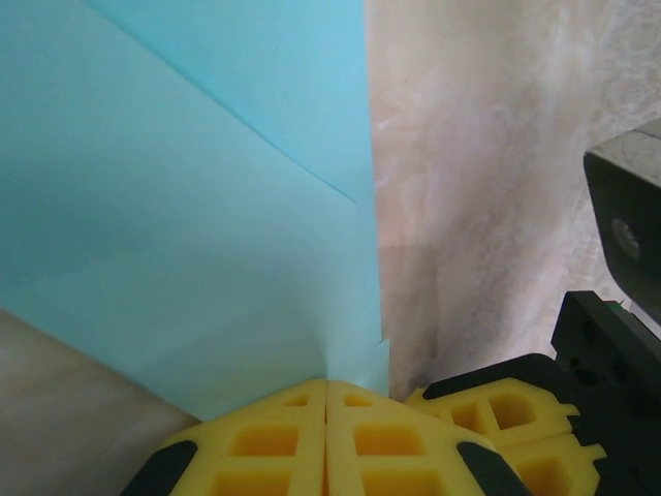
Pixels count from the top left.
Q: Is it the surface at (348, 368) or the surface at (315, 56) that's closer to the camera?
A: That would be the surface at (315, 56).
Q: Which is nearer to us in this shot, the surface at (143, 372) or the surface at (391, 222)?
A: The closer one is the surface at (143, 372).
Q: how far away is the surface at (268, 306) from the camera in this shot
No need to be exact.
A: Depth: 77 millimeters.
